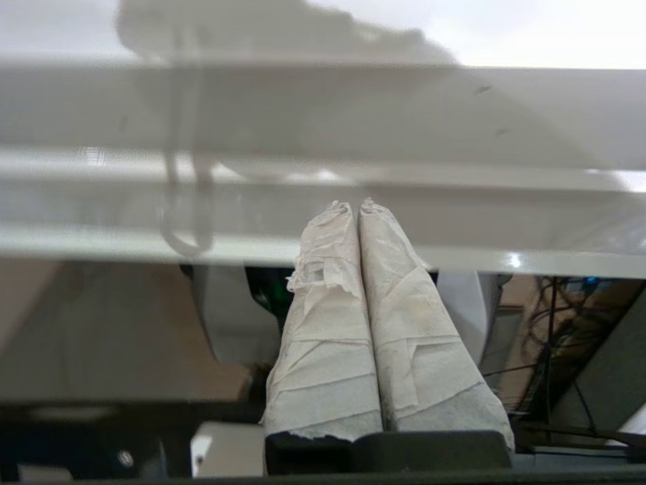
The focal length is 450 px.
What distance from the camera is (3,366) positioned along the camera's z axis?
2.460 ft

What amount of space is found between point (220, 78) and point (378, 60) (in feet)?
0.42

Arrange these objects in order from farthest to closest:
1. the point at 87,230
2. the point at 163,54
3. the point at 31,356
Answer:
the point at 31,356
the point at 163,54
the point at 87,230

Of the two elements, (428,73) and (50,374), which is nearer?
(428,73)

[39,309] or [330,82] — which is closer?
[330,82]

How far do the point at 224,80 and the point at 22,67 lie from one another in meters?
0.18

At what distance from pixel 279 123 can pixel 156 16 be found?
5.10 inches

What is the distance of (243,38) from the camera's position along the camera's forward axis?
35.5cm

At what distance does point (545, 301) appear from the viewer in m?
1.13

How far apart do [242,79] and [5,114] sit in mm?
205

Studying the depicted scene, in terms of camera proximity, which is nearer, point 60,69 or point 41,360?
point 60,69

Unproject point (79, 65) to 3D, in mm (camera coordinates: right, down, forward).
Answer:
(-211, -153, 382)

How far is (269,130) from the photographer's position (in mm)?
344

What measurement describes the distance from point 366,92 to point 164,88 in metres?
0.17

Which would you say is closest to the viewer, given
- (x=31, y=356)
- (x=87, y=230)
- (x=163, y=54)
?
(x=87, y=230)

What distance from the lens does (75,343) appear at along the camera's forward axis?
82.3 cm

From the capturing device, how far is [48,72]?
1.259 feet

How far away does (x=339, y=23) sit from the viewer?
1.121ft

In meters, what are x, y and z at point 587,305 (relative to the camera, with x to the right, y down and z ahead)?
(0.657, 0.157, 1.116)

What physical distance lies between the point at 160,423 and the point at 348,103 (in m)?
0.33

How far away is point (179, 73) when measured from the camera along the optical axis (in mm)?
374

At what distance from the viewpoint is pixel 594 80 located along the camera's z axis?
1.125ft

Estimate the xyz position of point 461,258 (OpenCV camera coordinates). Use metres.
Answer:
(0.077, 0.009, 0.248)
